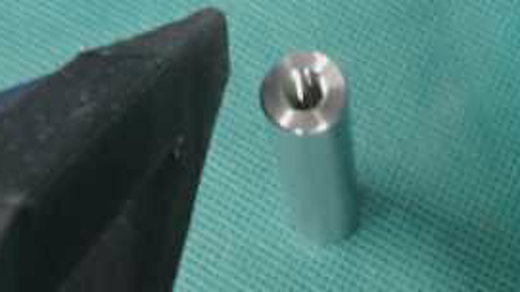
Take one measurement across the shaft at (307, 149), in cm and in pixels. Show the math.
True size ≈ 1.1 cm
Edges: (280, 152), (352, 145)
Apparent size = √((352 − 280)² + (152 − 145)²) = 72 px
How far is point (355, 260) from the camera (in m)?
0.20
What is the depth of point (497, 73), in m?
0.22
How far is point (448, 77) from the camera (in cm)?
22.0
